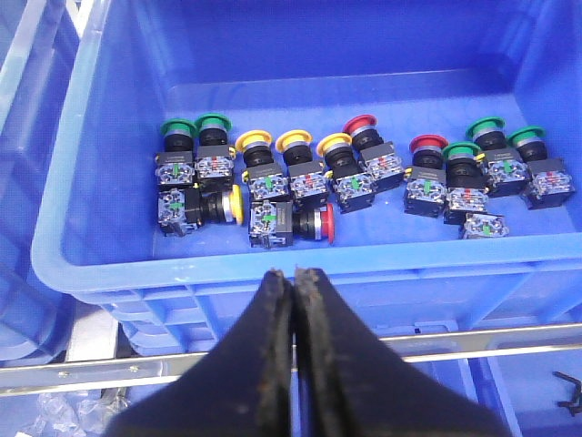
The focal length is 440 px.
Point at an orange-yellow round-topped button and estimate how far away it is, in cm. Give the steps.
Position in the image: (259, 136)
Edge pixels: (234, 144), (270, 135)
Size in the image = sqrt((270 - 234)^2 + (144 - 135)^2) = 37 px
True size ≈ 3.7 cm
Depth = focal length * true size / size in the image = 440 * 3.7 / 37 = 44.0 cm
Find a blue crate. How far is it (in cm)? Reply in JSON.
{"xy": [37, 58], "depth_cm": 34.1}
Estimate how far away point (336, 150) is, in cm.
44.3
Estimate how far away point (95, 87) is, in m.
0.313
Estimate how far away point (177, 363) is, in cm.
34.5
